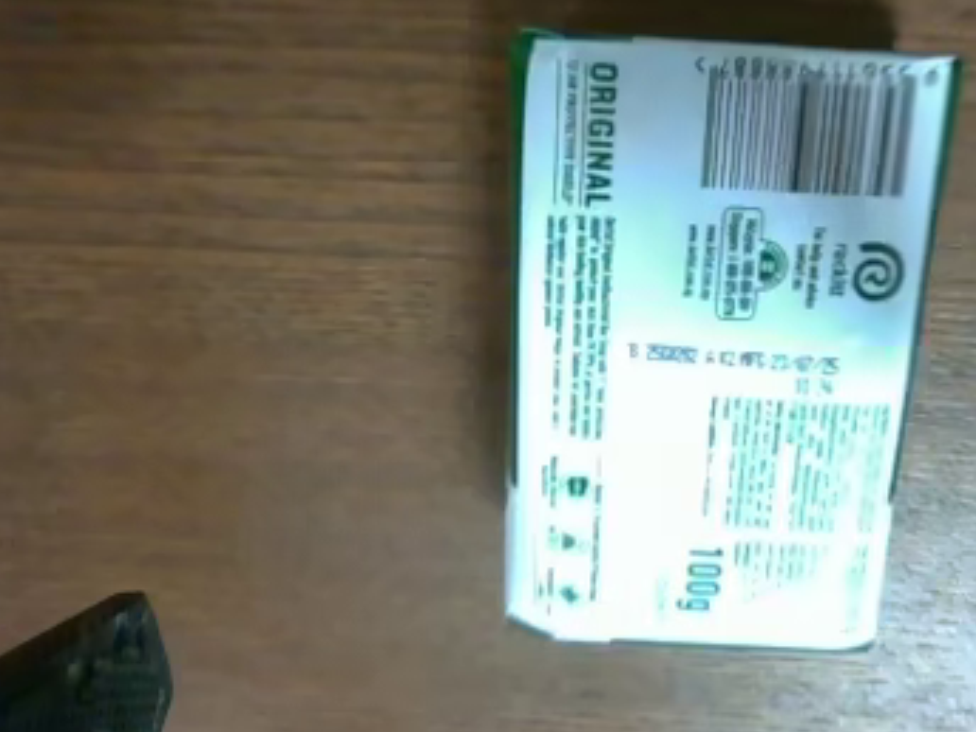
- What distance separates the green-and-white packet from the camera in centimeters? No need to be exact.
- 12cm.
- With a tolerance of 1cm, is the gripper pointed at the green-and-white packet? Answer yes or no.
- No.
